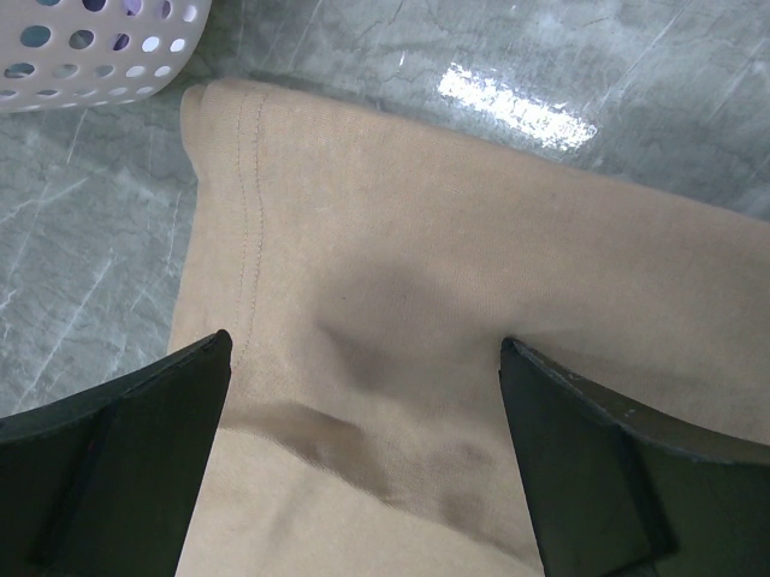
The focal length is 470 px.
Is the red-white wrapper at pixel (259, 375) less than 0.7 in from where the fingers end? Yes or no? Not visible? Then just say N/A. N/A
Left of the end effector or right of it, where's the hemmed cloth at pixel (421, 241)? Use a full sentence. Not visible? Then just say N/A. In the photo, the hemmed cloth at pixel (421, 241) is found to the right of the gripper.
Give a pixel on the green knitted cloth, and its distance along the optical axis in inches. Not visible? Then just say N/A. N/A
